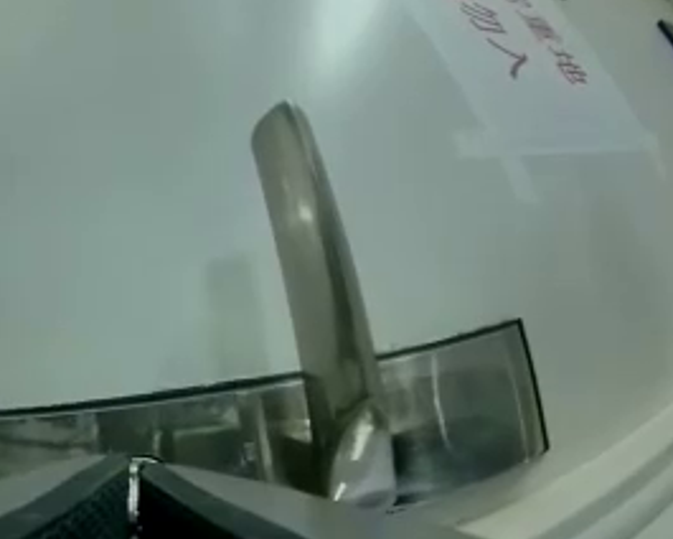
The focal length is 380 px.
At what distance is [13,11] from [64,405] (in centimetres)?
30.1

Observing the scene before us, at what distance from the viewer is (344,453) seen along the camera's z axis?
108 millimetres

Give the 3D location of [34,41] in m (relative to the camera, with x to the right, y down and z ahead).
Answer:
(-0.191, -0.168, 0.185)

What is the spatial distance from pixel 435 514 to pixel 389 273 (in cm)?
11.5

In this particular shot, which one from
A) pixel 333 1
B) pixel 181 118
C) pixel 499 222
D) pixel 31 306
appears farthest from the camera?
pixel 333 1

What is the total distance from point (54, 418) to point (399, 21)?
35.1cm

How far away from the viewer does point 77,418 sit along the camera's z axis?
0.130m

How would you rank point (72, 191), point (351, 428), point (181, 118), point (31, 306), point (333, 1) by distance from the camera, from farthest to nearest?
point (333, 1)
point (181, 118)
point (72, 191)
point (31, 306)
point (351, 428)

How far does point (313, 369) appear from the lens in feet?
0.386

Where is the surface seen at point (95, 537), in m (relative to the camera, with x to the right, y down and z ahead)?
(-0.048, 0.063, 0.064)

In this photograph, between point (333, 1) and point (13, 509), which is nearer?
point (13, 509)

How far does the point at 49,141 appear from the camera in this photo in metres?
0.167

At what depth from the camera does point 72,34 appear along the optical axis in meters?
0.197

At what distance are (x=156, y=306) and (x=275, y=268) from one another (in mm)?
60

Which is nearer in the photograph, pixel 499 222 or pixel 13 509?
pixel 13 509

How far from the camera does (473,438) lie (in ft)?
0.622

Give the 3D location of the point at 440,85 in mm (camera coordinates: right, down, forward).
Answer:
(79, -124, 275)

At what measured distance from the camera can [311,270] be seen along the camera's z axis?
0.397 feet

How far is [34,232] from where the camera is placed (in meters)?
0.149

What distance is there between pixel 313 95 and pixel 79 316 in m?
0.188

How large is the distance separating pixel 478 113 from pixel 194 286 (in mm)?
227

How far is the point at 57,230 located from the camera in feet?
0.505
